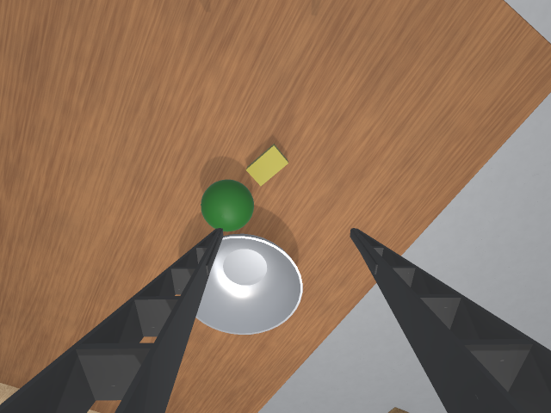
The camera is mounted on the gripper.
**Tell me whether the hand should shift up or down, as the wrist camera sees it, to point at the bowl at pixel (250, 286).**
down

**the 3d offset from hand to the block in hand frame
No need to be exact.**
1 inch left, 0 inches up, 7 inches forward

**With depth held fixed, what translation aligns the gripper with the spot at pixel (214, 17)? No need to be exact.**
3 inches left, 6 inches up

**Is the gripper's aim off the ball by no more than 1 inch? (Y/N)**
N

**How far forward, along the gripper's axis, is the bowl from the tips of the jaws? No need to be exact.**
8 inches

**distance gripper fingertips→the spot at pixel (188, 210)? No need to be exact.**
10 inches

